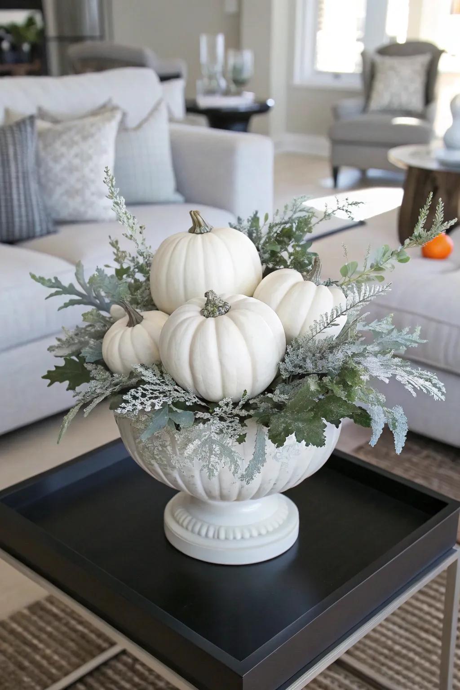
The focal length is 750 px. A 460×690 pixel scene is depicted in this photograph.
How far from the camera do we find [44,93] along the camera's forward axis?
9.21 ft

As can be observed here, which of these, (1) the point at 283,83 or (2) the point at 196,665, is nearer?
(2) the point at 196,665

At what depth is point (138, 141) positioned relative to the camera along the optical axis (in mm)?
2711

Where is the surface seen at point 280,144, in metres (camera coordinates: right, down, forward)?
(0.46, -1.82, 6.81)

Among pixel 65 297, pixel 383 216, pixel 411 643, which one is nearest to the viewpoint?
pixel 411 643

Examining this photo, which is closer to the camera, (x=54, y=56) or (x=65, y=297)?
(x=65, y=297)

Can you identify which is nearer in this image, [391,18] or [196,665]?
[196,665]

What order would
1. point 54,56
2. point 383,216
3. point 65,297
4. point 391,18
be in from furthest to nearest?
1. point 54,56
2. point 391,18
3. point 383,216
4. point 65,297

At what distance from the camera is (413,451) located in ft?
6.66

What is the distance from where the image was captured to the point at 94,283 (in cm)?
107

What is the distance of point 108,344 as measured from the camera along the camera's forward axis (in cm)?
95

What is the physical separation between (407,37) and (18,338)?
5056 mm

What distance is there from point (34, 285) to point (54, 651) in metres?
1.01

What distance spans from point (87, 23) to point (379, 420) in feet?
24.1

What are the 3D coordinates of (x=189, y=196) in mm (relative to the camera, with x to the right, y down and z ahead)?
(-157, -579, 2914)

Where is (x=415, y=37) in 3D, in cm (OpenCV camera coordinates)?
(147, -243, 591)

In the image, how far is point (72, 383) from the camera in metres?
1.02

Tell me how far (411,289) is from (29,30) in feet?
21.0

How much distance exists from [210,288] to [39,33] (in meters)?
7.18

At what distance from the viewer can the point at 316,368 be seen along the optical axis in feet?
2.86

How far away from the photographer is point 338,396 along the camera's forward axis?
848 mm

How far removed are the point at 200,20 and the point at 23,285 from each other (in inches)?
219

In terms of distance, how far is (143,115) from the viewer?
3.02 meters
